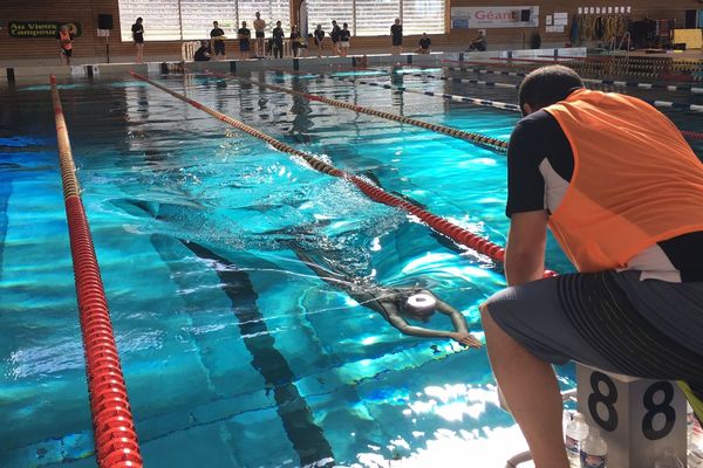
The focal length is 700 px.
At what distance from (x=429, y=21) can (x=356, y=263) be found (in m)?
27.1

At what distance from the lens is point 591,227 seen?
162cm

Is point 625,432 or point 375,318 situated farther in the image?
point 375,318

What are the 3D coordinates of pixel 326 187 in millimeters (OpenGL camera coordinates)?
(-209, 384, -5812)

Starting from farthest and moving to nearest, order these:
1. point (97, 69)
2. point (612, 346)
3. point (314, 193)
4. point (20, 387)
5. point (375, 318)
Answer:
point (97, 69) → point (314, 193) → point (375, 318) → point (20, 387) → point (612, 346)

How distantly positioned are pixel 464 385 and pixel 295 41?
2308cm

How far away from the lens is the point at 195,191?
5.83 meters

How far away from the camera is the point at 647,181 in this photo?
158 centimetres

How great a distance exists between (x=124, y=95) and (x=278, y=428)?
45.2 ft

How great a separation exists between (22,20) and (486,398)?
24.7 m

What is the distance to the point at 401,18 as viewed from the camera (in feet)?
96.0

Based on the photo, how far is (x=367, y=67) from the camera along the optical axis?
23031mm

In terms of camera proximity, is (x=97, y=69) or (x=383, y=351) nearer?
(x=383, y=351)

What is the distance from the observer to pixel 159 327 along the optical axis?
10.8ft

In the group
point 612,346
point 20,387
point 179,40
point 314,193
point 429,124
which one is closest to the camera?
point 612,346

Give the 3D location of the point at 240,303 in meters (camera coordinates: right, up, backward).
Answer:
(-0.56, -0.35, -3.56)

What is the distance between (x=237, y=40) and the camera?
87.7ft

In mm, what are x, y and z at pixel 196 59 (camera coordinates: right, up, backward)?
(-5201, 5869, -23500)

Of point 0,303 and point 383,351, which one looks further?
point 0,303

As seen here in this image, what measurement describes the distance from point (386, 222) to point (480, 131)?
434cm

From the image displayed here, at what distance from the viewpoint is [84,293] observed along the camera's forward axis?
3199 millimetres

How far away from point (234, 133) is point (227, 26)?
1943 centimetres

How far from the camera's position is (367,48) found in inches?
1127
